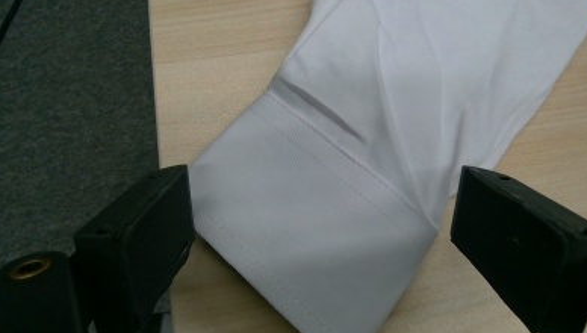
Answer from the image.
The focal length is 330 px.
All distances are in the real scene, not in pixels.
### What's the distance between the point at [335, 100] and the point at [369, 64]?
approx. 27 mm

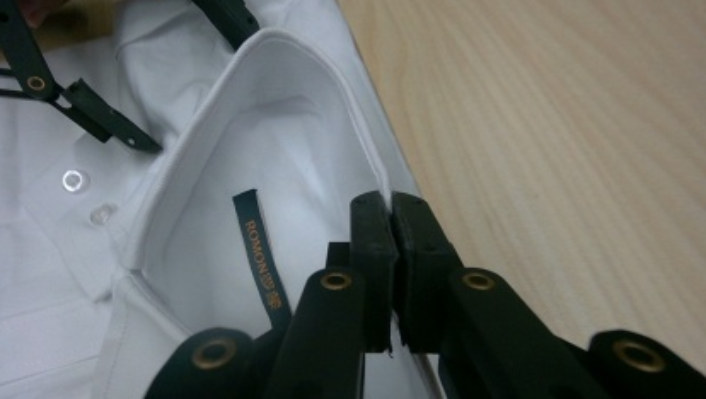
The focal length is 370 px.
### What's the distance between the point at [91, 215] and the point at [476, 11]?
approx. 229 mm

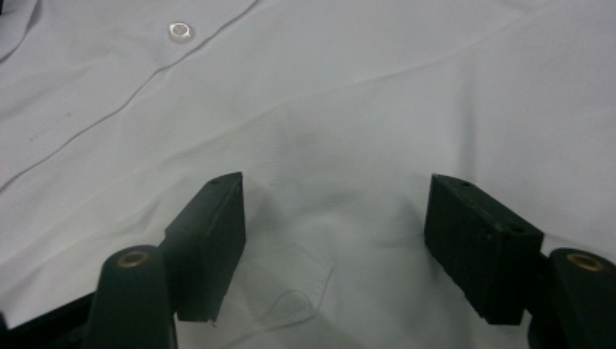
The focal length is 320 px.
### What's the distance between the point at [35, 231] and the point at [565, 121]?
approx. 205 mm

